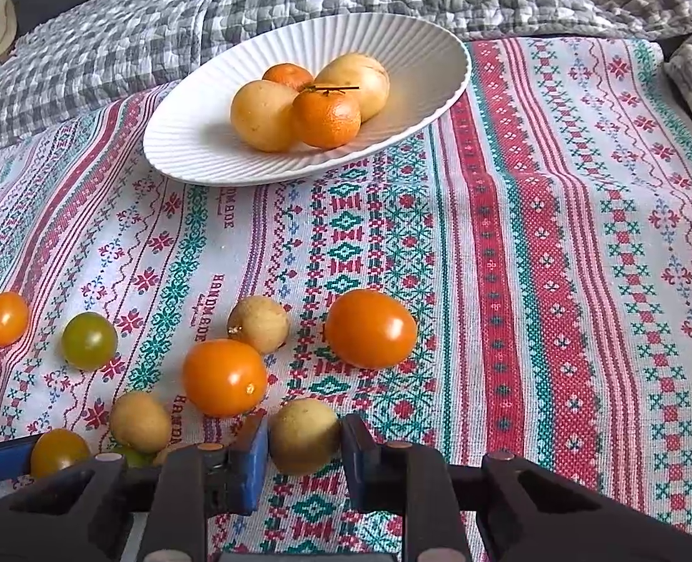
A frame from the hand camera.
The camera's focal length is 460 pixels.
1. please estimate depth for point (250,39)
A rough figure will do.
33 cm
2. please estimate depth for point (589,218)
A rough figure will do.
20 cm
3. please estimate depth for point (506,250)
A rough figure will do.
20 cm
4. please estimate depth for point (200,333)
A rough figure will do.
21 cm
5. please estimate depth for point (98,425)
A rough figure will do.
19 cm
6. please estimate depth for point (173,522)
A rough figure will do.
6 cm
